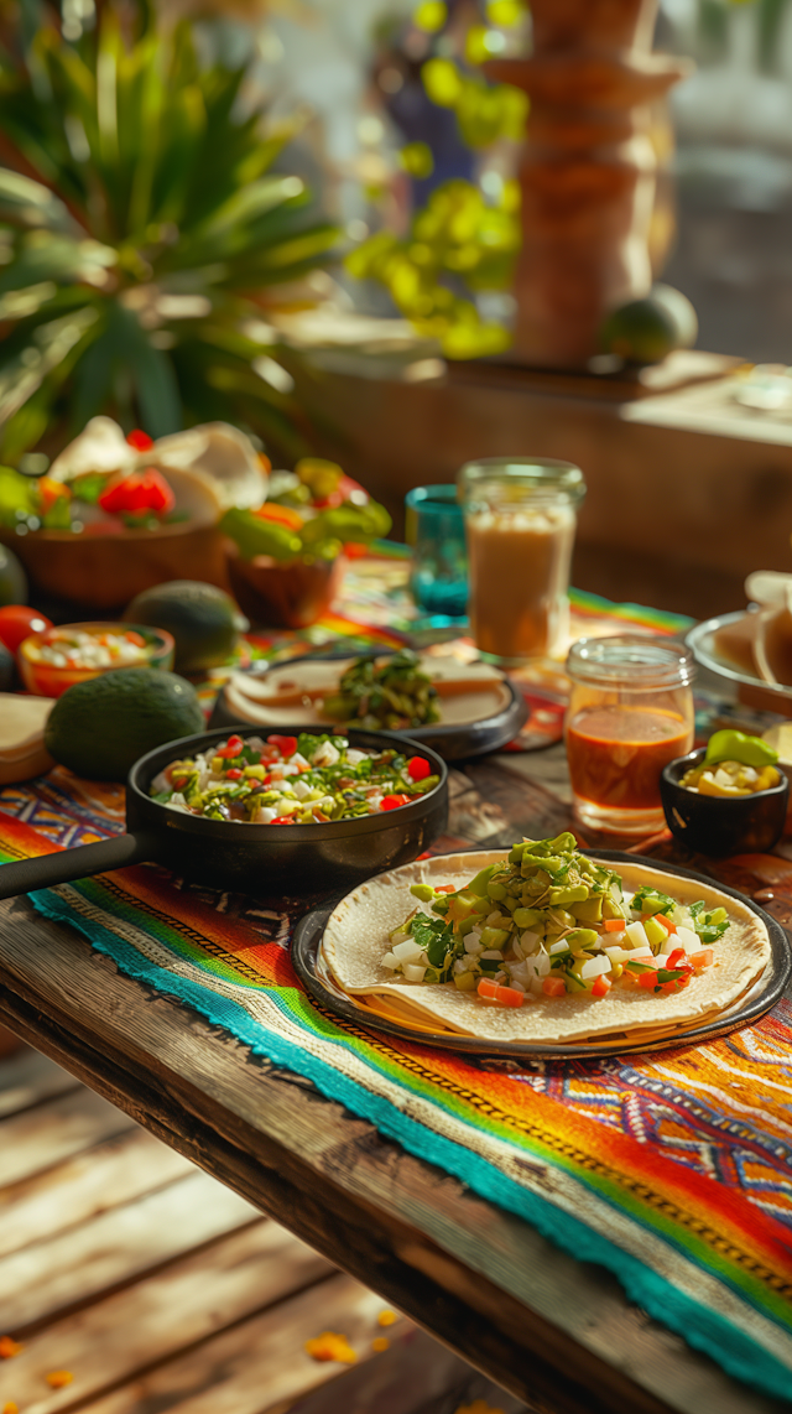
* **depth diff the glass jar with drink at (520, 554) - the flour tortilla on plate at (536, 1015):** 19.7 in
* **depth diff the spot at pixel (254, 624) - the dark plate with greens at (395, 705):** 13.6 in
* **depth diff the round ceramic plate at (431, 737) - the spot at pixel (413, 1186):** 14.4 in
